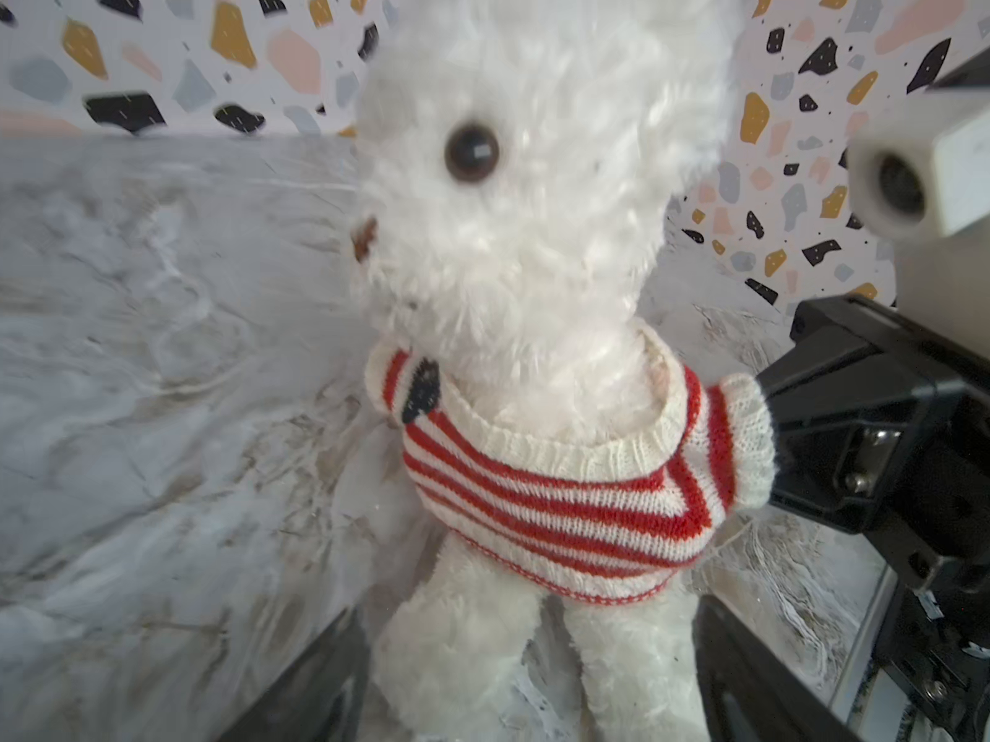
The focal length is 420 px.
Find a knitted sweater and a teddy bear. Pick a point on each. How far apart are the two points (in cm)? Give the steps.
Knitted sweater: pixel (593, 519), depth ≈ 15.5 cm
Teddy bear: pixel (539, 119), depth ≈ 11.4 cm
Gap across the image ≈ 11.6 cm
Depth gap = 15.5 − 11.4 = 4.1 cm
Total distance = √(gap across the image² + depth gap²) = √(11.6² + 4.1²) = 12.3 cm
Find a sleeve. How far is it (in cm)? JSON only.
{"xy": [750, 423], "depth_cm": 14.7}
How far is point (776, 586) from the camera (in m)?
0.32
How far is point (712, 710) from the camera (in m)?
0.09
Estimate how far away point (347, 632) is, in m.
0.08
